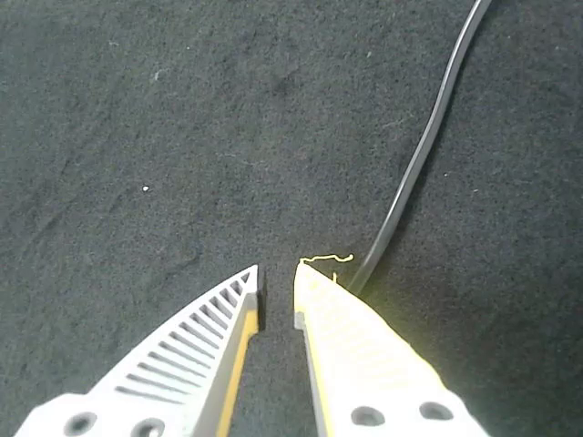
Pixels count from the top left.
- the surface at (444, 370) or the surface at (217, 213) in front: the surface at (444, 370)
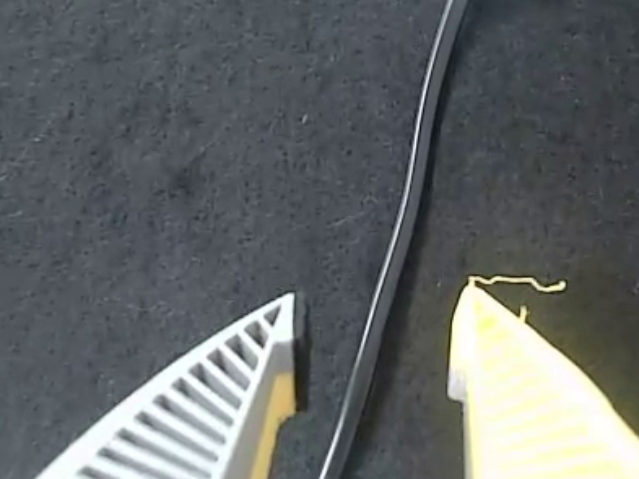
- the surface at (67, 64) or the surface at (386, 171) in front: the surface at (386, 171)
